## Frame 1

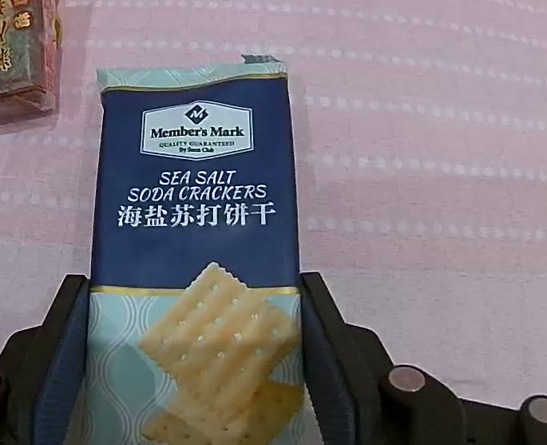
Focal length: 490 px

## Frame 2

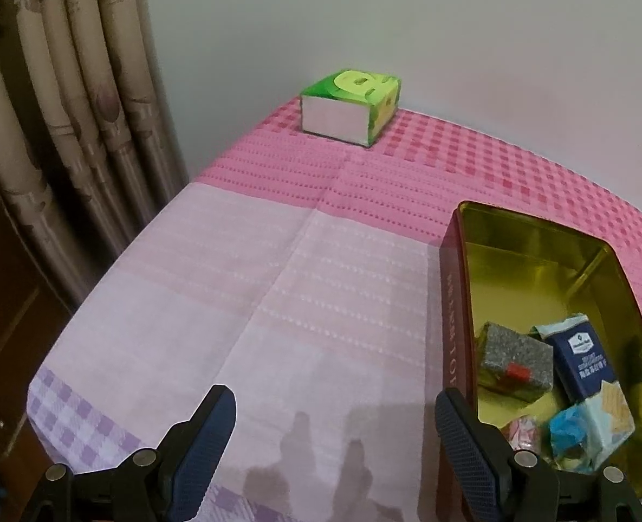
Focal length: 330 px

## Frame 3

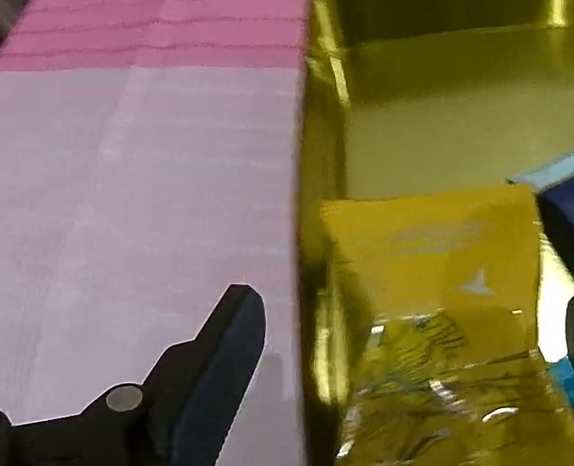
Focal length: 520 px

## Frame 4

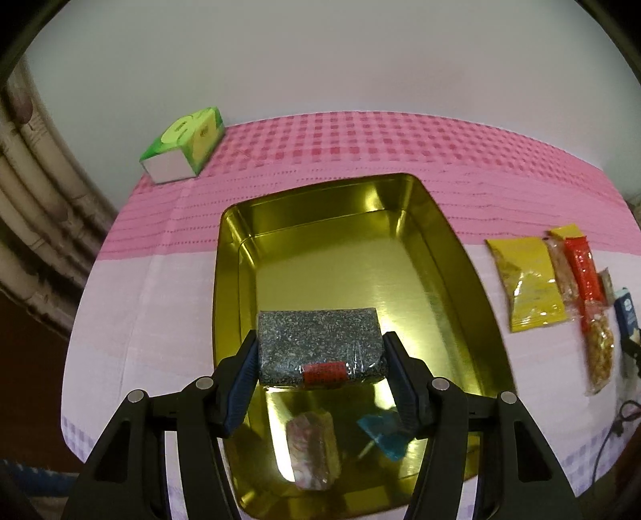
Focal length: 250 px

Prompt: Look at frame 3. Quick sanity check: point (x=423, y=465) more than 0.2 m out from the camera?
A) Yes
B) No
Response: B

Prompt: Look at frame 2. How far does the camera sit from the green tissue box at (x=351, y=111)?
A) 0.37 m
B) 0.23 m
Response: A

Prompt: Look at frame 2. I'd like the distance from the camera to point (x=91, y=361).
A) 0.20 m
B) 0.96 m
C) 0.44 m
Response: A

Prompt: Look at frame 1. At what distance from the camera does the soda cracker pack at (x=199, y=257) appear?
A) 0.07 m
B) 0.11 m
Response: B

